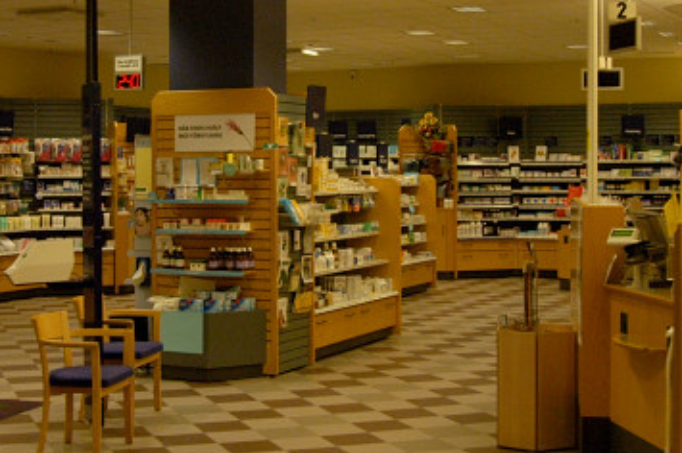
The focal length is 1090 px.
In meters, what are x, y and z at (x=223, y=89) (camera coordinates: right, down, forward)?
(-1.08, -1.27, 10.03)

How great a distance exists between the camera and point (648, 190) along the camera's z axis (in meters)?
18.2

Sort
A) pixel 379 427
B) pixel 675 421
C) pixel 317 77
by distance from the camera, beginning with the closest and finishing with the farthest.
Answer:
pixel 675 421
pixel 379 427
pixel 317 77

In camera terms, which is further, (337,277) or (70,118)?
(70,118)

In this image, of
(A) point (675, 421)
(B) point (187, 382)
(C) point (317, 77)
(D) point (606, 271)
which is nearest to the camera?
(A) point (675, 421)

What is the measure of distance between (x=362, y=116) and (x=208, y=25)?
12.4 meters

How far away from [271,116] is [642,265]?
413 centimetres

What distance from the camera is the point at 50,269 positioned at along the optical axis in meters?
8.09

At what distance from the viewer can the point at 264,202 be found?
31.1 feet

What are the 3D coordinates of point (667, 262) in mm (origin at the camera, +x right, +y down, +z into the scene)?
(1780, 190, 6062)

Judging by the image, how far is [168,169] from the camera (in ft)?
32.3

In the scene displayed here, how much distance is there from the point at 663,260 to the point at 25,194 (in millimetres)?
12134

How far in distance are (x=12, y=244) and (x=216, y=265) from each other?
20.5ft

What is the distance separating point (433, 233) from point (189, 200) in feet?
27.0

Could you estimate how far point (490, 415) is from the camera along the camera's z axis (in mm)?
8267

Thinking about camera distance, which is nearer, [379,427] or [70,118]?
[379,427]

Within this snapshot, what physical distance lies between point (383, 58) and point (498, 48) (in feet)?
8.85

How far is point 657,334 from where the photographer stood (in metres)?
5.74

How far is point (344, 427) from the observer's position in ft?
25.9

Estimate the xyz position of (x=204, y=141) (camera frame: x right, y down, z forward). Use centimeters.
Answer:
(-121, -76, 967)

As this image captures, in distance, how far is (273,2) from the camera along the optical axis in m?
11.1

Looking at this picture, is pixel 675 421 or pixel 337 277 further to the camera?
pixel 337 277

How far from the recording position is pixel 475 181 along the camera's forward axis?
18.6m
